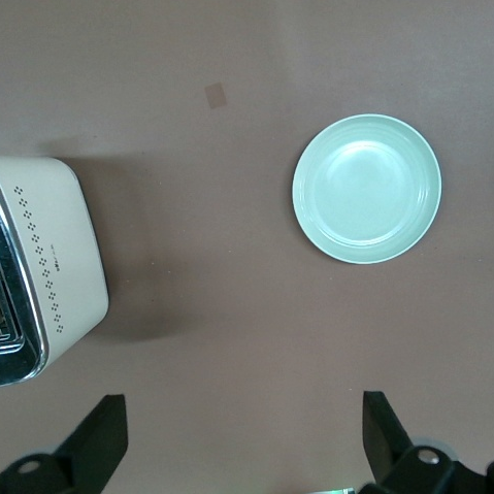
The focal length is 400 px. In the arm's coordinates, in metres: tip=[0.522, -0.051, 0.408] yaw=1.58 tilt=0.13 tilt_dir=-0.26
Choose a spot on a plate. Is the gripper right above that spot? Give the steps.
Plate: pixel (366, 185)
Spot straight below the gripper: (275, 231)
Offset right in the image ≈ 0.126 m
Offset up in the image ≈ 0.065 m
Image right, in the arm's axes = (cos(yaw), sin(yaw)) = (cos(1.58), sin(1.58)) = (-0.009, 1.000)
Image up, in the arm's axes = (-sin(yaw), cos(yaw)) = (-1.000, -0.009)
Move = offset right * image right + offset up * image up = 0.126 * (-0.009, 1.000) + 0.065 * (-1.000, -0.009) = (-0.066, 0.125) m
Target = tip + move = (0.522, -0.051) + (-0.066, 0.125) = (0.456, 0.074) m
Distance to move = sqrt((-0.066)^2 + 0.125^2) = 0.141 m
Lined up (within 0.02 m)? 0.141 >= 0.02, so no
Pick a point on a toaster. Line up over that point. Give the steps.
Toaster: pixel (23, 285)
Spot straight below the gripper: (275, 231)
Offset right in the image ≈ -0.253 m
Offset up in the image ≈ -0.022 m
Image right, in the arm's axes = (cos(yaw), sin(yaw)) = (cos(1.58), sin(1.58)) = (-0.009, 1.000)
Image up, in the arm's axes = (-sin(yaw), cos(yaw)) = (-1.000, -0.009)
Move = offset right * image right + offset up * image up = -0.253 * (-0.009, 1.000) + (-0.022) * (-1.000, -0.009) = (0.024, -0.253) m
Target = tip + move = (0.522, -0.051) + (0.024, -0.253) = (0.546, -0.304) m
Distance to move = sqrt(0.024^2 + (-0.253)^2) = 0.254 m
Lined up before the move (within 0.02 m)? 0.254 >= 0.02, so no
